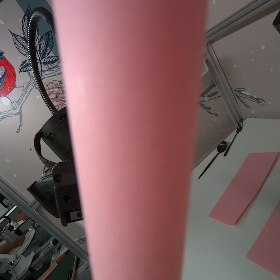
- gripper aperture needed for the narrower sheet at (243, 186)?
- 9.6 centimeters
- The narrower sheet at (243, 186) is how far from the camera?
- 61.3 centimeters
